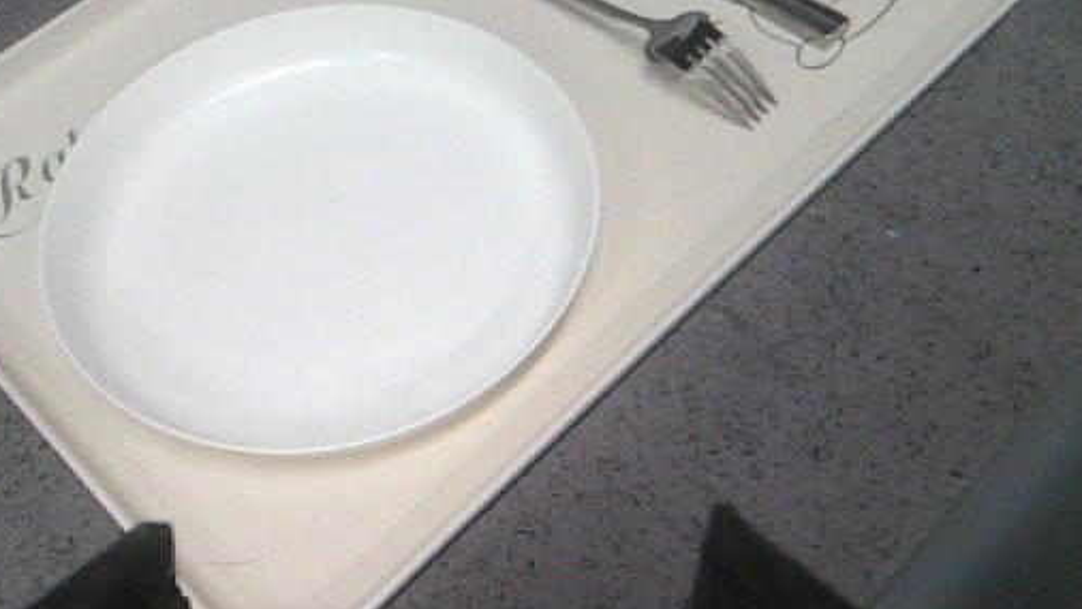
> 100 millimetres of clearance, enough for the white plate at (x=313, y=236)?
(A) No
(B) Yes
A
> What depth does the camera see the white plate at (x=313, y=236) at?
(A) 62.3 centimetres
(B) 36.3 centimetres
B
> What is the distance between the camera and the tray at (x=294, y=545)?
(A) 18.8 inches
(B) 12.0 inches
B
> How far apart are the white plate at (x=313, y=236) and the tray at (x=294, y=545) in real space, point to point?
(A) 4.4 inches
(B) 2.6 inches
A
